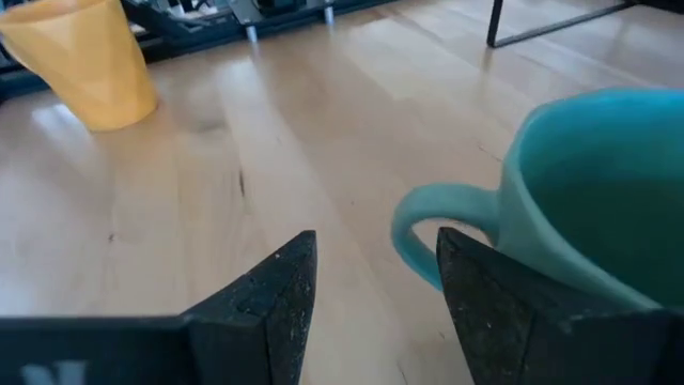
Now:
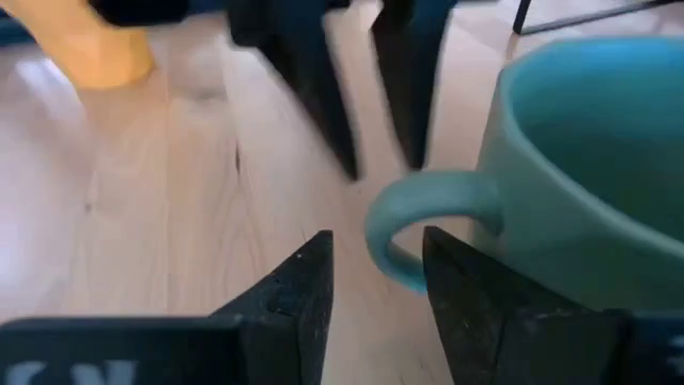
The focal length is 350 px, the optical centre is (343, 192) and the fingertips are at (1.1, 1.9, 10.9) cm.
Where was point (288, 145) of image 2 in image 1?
[286, 166]
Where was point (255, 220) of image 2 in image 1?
[262, 236]
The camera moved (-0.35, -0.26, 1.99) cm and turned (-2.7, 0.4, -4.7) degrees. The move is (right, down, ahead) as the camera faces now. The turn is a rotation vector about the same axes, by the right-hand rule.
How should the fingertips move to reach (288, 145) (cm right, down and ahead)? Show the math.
Match in image 1: (286, 166)
Lens distortion: small
Without the rotation = (286, 166) rotated by (2.7, -0.4, 4.7) degrees = (286, 145)
Shift in x = 286 − 288 = -2 px, too small to triangulate
Estimated depth ≈ 23.1 cm
Right of the camera = (x − centre x) × depth / focal length = (288 − 343) × 23.1 / 350 = -3.6 cm
Down from the camera = (y − centre y) × depth / focal length = (145 − 192) × 23.1 / 350 = -3.1 cm
From the fingertips = (right, down, depth) − fingertips = (-3.6, -3.1, 23.1) − (1.1, 1.9, 10.9) = (-4.7, -5.0, 12.2) cm
Between the fingers? no
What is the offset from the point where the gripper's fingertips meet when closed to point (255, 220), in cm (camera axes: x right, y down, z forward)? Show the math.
Match in image 1: (262, 236)
Lens distortion: small
Without the rotation = (262, 236) rotated by (2.7, -0.4, 4.7) degrees = (257, 213)
Shift in y = 213 − 220 = -7 px, too small to triangulate
Estimated depth ≈ 18.7 cm
Right of the camera = (x − centre x) × depth / focal length = (255 − 343) × 18.7 / 350 = -4.7 cm
Down from the camera = (y − centre y) × depth / focal length = (220 − 192) × 18.7 / 350 = 1.5 cm
From the fingertips = (right, down, depth) − fingertips = (-4.7, 1.5, 18.7) − (1.1, 1.9, 10.9) = (-5.8, -0.4, 7.8) cm
Between the fingers? no
